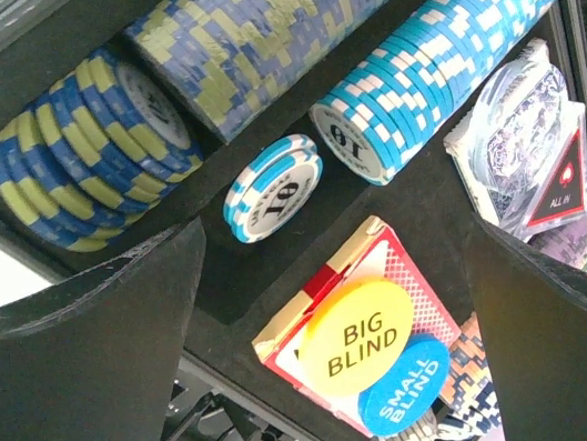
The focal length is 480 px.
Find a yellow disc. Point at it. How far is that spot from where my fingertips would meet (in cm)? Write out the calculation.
Where the fingertips would meet: pixel (331, 229), depth ≈ 14.9 cm
Yellow disc: pixel (357, 330), depth ≈ 17.7 cm
Ahead = object depth − fingertip depth = 17.7 − 14.9 = 2.8 cm
Right of the fingertips ≈ 0.9 cm
Down from the fingertips ≈ 4.1 cm
Distance = √(ahead² + right² + down²) = √(2.8² + 0.9² + 4.1²) = 5.0 cm
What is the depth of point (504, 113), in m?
0.189
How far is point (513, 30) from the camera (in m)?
0.172
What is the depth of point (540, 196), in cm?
22.2
